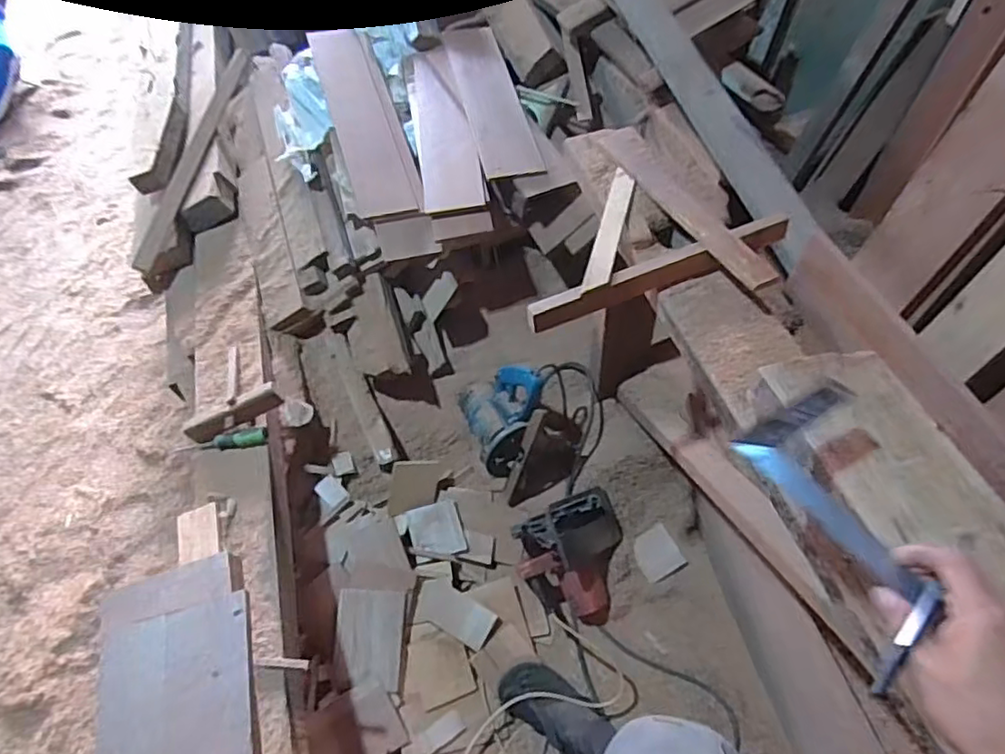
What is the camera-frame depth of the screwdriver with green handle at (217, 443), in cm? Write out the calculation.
Opposite edges: (176, 448), (268, 435)
Physical span parallel to the image plane ≈ 18.5 cm
Span in the image = √((268 - 176)² + (448 - 435)²) = 93 px
Focal length ≈ 620 px
Distance = focal length · physical span / span in the image = 620 · 18.5 / 93 = 123.3 cm
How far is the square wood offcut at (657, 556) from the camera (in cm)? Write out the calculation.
Opposite edges: (642, 533), (670, 575)
Physical span parallel to the image plane ≈ 11.4 cm
Span in the image = √((670 - 642)² + (575 - 533)²) = 50 px
Distance = focal length · physical span / span in the image = 620 · 11.4 / 50 = 141.4 cm
